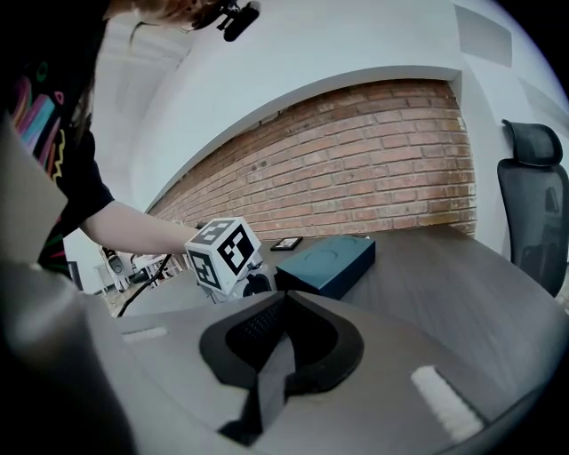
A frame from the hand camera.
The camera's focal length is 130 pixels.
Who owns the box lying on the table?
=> I can't tell from the photo who owns the box.
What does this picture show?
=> A wide-angle view over a grey table shows black gripper jaws, a box, a cube with black-and-white markers near a person's arm, a brick wall and an office chair.
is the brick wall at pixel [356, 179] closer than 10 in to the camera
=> No.
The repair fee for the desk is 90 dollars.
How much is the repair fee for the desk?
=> 90 dollars
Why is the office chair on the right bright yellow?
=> The office chair on the right is not yellow; it is black or dark grey.
